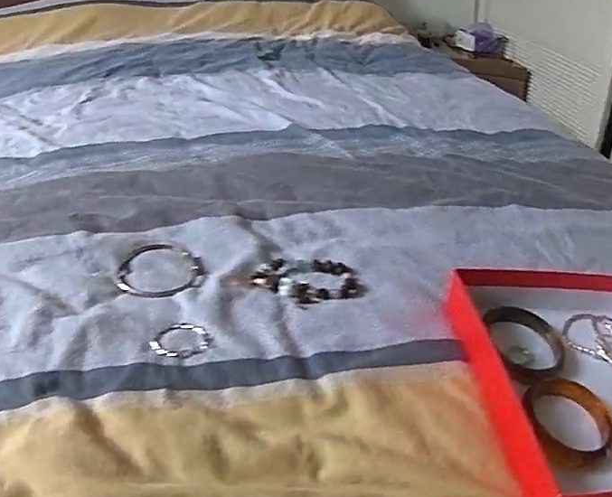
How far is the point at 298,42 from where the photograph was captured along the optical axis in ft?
4.297

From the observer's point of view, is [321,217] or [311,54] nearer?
[321,217]

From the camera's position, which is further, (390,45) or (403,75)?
(390,45)

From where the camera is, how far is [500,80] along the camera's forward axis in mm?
1868

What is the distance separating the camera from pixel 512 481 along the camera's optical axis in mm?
305

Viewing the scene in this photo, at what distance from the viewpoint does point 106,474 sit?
0.272 m

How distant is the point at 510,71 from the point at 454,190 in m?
1.497

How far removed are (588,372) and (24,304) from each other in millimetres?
451

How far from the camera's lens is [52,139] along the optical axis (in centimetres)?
72.2

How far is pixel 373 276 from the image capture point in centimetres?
46.3

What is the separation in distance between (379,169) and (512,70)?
1.497 meters

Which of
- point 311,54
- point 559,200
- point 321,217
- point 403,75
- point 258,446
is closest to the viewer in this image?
point 258,446

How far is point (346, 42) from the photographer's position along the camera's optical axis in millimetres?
1357

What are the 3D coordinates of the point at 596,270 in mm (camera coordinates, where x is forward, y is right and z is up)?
(517, 299, -6)

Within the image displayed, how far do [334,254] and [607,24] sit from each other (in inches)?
61.00

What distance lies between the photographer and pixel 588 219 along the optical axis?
1.999ft

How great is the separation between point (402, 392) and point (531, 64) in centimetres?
187.5

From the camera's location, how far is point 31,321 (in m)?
0.379

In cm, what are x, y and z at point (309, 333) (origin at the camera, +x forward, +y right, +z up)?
(40.1, 0.3, -6.2)

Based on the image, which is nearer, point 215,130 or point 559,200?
point 559,200

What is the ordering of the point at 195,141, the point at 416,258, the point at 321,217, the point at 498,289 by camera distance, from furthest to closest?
the point at 195,141, the point at 321,217, the point at 416,258, the point at 498,289

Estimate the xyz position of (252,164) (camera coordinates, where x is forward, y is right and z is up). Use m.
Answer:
(0.639, -0.059, 0.097)

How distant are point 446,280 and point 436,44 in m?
1.719
